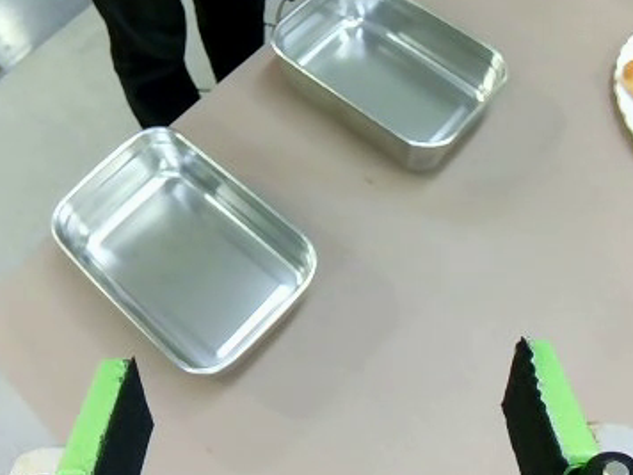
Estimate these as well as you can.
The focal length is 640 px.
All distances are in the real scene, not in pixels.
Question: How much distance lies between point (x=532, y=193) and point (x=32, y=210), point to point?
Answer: Approx. 1359mm.

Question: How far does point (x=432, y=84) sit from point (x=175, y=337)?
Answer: Approx. 319mm.

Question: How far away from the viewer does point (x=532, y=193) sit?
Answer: Approx. 531mm.

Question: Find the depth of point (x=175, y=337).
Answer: Approx. 479mm.

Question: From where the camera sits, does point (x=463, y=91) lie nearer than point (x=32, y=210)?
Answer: Yes.

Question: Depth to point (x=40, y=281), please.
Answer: Approx. 500mm.

